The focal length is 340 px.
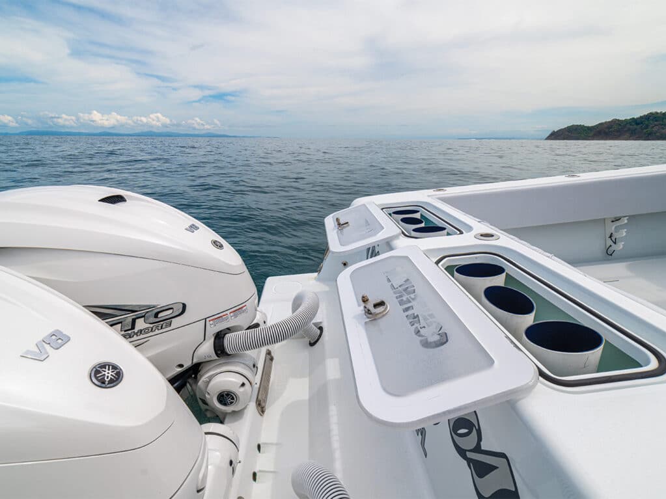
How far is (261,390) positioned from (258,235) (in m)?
4.03

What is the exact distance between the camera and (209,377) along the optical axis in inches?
53.6

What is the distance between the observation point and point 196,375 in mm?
1424

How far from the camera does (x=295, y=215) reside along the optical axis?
6.38 metres

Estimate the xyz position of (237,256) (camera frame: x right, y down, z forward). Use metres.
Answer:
(-0.43, 0.03, 1.53)

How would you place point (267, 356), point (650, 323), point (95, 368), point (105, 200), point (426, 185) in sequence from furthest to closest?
point (426, 185) > point (267, 356) > point (105, 200) > point (650, 323) > point (95, 368)

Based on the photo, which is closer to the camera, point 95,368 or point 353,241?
point 95,368

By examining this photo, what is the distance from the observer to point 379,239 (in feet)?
5.72

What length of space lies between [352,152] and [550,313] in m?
18.5

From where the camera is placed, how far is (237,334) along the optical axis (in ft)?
4.53

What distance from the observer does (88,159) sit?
48.7 ft

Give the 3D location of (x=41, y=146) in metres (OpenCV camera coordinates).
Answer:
(-20.93, -7.45, 24.50)

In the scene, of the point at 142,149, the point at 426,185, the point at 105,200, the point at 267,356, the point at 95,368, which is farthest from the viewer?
the point at 142,149

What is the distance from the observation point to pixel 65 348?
76 centimetres

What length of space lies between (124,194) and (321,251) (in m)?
3.66

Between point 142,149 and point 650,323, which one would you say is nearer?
point 650,323

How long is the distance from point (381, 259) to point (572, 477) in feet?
3.12

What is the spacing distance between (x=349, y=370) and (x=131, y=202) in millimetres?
1191

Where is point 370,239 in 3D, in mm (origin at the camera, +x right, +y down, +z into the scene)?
(198, -52, 1786)

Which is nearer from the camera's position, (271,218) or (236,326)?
(236,326)

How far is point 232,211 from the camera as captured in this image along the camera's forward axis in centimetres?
647

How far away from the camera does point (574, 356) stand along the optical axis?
81cm

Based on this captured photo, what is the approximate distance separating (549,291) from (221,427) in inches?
48.4
